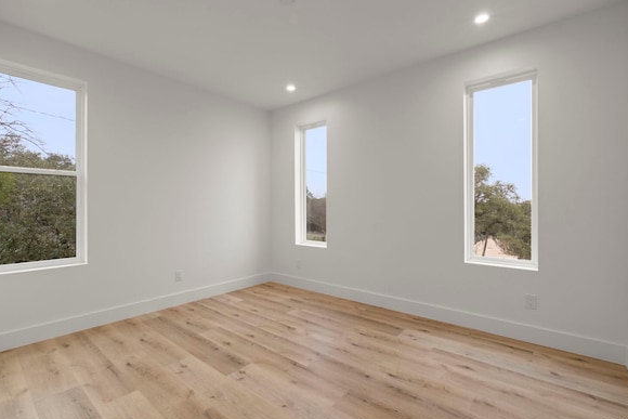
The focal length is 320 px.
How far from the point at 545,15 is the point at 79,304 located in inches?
194

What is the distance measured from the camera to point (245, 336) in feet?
9.72

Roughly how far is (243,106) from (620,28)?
4.08m

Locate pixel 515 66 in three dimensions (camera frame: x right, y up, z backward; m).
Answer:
(1.84, 1.31, -2.91)

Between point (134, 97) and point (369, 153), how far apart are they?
110 inches

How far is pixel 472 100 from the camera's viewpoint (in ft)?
10.7

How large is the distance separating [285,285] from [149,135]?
2778 mm

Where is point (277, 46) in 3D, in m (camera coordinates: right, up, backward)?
(-0.36, 1.61, -3.06)

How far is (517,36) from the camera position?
2887 mm

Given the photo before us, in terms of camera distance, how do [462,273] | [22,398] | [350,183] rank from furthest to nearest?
[350,183] → [462,273] → [22,398]

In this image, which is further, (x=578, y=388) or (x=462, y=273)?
(x=462, y=273)

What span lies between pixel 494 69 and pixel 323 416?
325 centimetres

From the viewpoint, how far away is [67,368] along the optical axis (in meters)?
2.35

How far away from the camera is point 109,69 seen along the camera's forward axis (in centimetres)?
325

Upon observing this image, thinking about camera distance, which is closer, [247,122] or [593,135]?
[593,135]

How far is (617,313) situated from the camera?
250 cm

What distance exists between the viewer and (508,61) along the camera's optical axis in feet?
9.66

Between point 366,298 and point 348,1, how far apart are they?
312cm

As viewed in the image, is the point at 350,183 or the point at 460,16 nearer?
the point at 460,16

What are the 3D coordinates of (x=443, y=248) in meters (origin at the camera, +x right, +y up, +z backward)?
(1.35, -0.40, -3.33)

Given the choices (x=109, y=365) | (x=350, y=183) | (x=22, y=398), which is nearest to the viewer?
(x=22, y=398)

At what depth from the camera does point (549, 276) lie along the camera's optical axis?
9.05 ft

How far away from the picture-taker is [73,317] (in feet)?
9.83
